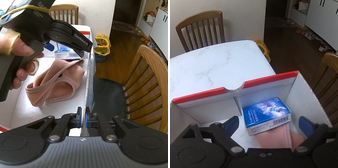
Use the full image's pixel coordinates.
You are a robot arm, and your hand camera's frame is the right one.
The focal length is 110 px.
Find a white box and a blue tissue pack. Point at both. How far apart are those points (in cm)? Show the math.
White box: at (307, 97), depth ≈ 15.2 cm
Blue tissue pack: at (267, 114), depth ≈ 16.3 cm
Difference in the image plane ≈ 6.4 cm
Depth difference = 16.3 - 15.2 = 1.1 cm
Total distance = √(difference in the image plane² + depth difference²) = √(6.4² + 1.1²) = 6.5 cm
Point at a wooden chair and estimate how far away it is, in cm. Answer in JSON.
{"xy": [199, 32], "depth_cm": 71.7}
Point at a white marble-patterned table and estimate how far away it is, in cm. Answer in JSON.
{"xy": [205, 65], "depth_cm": 29.3}
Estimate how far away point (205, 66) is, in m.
0.29
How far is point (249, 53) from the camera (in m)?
0.34
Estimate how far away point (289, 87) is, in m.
0.18
